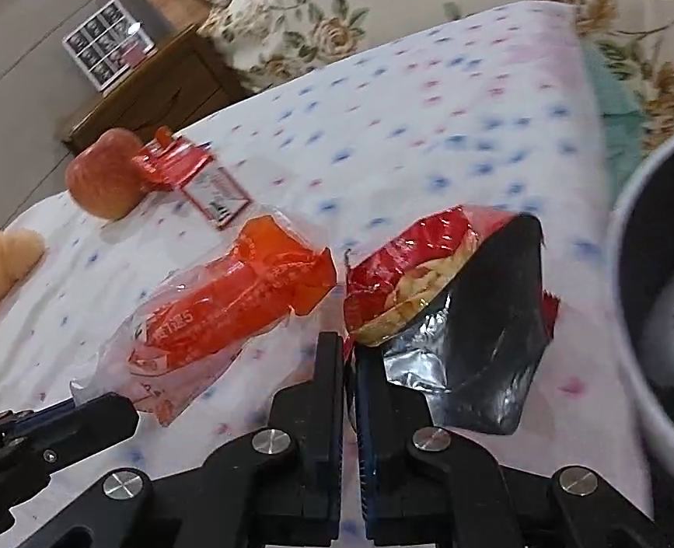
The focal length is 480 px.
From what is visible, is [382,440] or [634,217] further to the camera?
[634,217]

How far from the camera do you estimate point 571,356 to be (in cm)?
13.5

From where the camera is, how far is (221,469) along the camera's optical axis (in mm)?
73

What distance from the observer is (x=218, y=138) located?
0.408 m

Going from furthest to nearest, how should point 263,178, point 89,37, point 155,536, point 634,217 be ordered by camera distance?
point 89,37
point 263,178
point 634,217
point 155,536

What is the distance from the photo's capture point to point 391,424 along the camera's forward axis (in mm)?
88

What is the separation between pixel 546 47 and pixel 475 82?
5.2cm

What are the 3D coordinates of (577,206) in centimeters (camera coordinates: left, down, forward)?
(-9.4, -2.4, 16.8)

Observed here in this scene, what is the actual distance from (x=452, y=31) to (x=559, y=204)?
0.212 metres

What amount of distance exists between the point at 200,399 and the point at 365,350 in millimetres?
119

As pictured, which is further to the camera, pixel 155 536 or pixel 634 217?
pixel 634 217

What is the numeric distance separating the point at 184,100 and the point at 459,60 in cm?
116.6

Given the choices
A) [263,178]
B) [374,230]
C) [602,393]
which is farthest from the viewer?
[263,178]

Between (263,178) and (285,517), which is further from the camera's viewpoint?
(263,178)

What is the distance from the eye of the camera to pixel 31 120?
1250 millimetres

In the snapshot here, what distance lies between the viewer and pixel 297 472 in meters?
0.079

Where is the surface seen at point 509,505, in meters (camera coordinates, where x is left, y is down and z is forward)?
(-0.026, 0.036, 0.064)

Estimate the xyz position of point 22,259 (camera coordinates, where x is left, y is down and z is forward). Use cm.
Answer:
(37.3, -0.8, 47.8)

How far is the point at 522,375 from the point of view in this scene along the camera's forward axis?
0.114 metres

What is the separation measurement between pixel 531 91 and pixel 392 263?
153 millimetres

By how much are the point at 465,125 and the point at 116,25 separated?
139.9 centimetres

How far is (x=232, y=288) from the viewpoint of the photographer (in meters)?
0.154

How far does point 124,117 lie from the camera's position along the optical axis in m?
1.187
